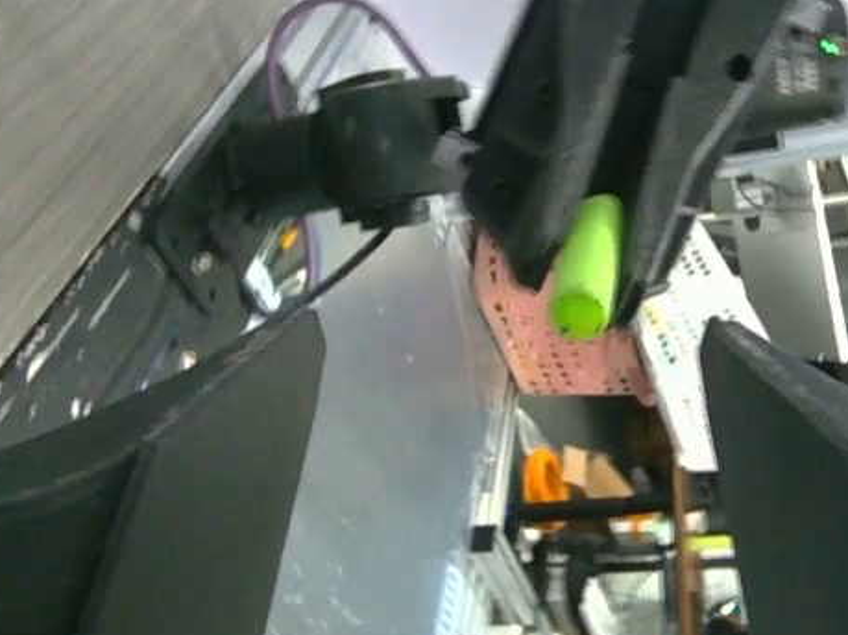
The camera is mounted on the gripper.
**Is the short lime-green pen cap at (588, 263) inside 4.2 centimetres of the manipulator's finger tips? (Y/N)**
Y

